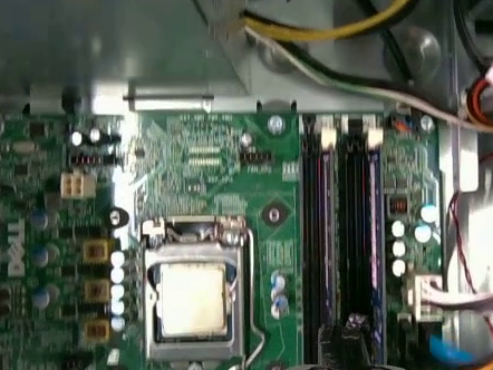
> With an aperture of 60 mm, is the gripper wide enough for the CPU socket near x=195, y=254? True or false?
true
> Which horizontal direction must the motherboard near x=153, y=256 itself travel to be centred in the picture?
right
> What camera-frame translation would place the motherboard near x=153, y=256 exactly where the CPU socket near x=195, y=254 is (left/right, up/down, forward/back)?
right 19 mm; up 1 mm; forward 1 mm
